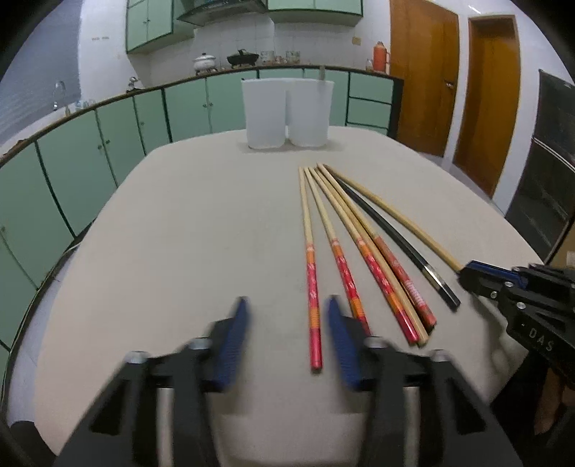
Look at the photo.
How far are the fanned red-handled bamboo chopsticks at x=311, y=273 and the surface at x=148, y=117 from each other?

It comes to 2.08 m.

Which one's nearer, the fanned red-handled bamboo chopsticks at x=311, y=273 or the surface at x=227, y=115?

That would be the fanned red-handled bamboo chopsticks at x=311, y=273.

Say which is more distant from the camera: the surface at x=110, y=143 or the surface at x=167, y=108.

The surface at x=167, y=108 is the farther one.

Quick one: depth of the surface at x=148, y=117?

Looks like 1.40 m.

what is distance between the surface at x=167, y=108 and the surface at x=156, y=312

Roughly 2.26 m.

